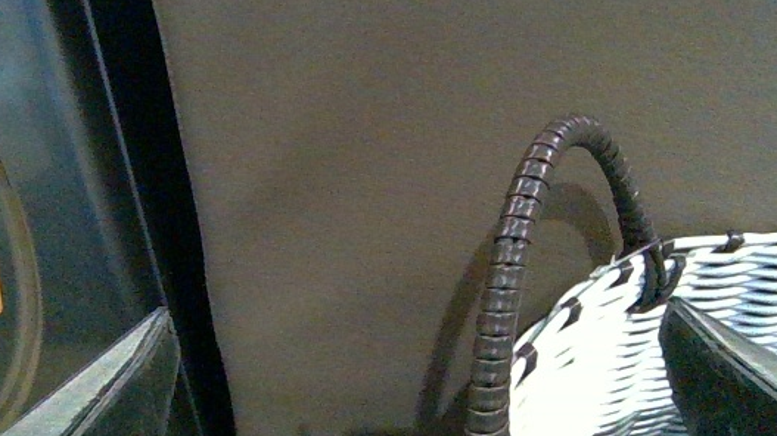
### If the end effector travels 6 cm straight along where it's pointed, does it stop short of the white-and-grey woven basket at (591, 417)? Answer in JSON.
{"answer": true}

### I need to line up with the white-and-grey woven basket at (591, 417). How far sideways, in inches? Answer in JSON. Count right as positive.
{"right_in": 4.3}

